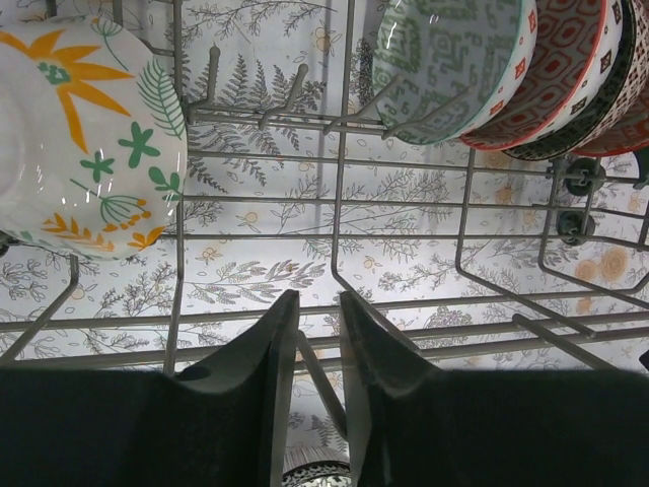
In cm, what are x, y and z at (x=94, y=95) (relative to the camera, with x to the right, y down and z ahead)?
(-9.6, -6.3, 16.1)

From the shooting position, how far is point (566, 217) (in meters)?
0.38

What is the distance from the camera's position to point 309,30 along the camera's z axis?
0.29 metres

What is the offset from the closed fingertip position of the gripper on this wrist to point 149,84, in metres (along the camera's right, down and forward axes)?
(-0.076, -0.093, 0.027)

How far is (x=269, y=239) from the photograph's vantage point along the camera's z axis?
31.1cm

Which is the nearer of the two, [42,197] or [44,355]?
[42,197]

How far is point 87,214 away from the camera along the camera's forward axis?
0.17 m

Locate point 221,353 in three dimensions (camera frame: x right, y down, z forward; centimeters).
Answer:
(-2.4, 2.3, 8.8)

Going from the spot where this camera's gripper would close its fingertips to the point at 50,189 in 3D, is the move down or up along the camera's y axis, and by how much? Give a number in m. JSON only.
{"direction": "up", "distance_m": 0.044}

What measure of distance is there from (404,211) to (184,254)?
0.18 m

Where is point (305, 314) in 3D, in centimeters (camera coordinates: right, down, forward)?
(-1.8, 5.5, 33.2)

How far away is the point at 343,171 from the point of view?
31.4cm

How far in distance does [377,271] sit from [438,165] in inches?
4.09

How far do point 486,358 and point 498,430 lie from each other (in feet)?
1.36

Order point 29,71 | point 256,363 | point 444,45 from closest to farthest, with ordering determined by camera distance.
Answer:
1. point 256,363
2. point 29,71
3. point 444,45

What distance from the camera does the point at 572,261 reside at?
40.8 centimetres

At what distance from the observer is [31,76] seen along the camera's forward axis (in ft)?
0.48

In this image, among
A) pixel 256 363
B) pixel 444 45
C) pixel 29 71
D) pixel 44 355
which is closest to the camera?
pixel 256 363

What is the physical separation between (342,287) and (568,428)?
0.31m

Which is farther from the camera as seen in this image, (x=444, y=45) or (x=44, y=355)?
(x=44, y=355)

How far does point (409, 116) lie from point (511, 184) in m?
0.15

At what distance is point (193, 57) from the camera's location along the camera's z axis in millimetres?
268

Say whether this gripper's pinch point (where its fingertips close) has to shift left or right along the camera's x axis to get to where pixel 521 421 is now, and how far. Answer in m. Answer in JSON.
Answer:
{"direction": "right", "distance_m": 0.019}

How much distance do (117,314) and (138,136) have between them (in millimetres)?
168

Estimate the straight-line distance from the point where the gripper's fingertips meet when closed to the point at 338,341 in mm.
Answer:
200

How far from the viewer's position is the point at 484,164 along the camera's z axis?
0.35 meters

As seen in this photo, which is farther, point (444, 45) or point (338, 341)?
point (338, 341)
